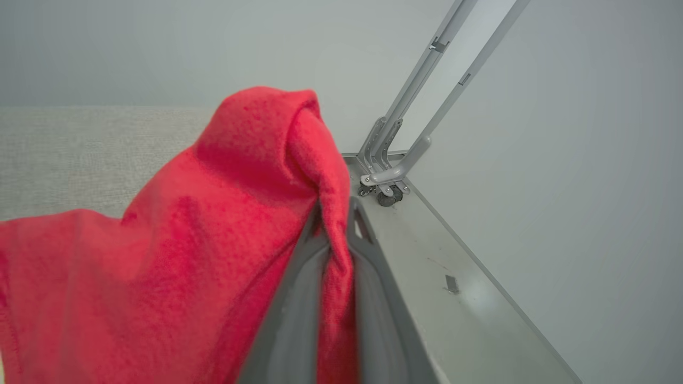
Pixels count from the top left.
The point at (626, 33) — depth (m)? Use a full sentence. Looking through the camera, the point at (626, 33) is about 0.411m away.
